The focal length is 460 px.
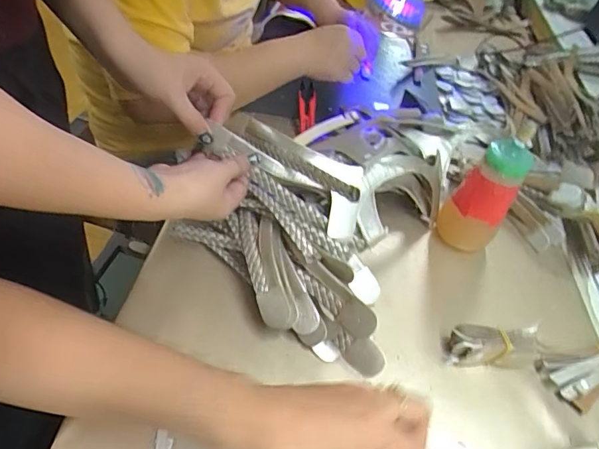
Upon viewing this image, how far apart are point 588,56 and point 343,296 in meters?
0.708

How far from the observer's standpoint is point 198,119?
42.6 centimetres

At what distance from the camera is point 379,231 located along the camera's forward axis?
460mm

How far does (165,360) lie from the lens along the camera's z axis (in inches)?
11.75

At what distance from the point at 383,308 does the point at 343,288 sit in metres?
0.074

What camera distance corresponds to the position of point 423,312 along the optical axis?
1.530ft

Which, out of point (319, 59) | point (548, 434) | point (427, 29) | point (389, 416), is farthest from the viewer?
point (427, 29)

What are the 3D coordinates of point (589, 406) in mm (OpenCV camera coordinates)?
(265, 167, 426)

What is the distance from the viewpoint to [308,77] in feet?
2.077

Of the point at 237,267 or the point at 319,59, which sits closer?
the point at 237,267

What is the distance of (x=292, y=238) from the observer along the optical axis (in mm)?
426

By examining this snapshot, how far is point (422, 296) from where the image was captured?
0.480 m

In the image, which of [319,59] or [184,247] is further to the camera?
[319,59]

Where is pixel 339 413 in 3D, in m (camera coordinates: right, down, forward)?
(0.023, 0.112, 0.272)

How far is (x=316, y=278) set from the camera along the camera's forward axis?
420 mm

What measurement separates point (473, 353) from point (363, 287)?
0.376 ft

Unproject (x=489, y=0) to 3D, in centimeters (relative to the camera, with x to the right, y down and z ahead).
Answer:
(43.8, -51.6, 107.2)

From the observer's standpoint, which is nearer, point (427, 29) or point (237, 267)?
point (237, 267)

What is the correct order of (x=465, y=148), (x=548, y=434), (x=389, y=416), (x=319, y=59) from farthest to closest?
(x=465, y=148), (x=319, y=59), (x=548, y=434), (x=389, y=416)

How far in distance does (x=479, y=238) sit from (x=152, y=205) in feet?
1.225

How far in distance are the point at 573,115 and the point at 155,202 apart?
57.8cm

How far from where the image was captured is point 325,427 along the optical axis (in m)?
0.269

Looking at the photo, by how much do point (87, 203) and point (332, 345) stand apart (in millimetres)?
244
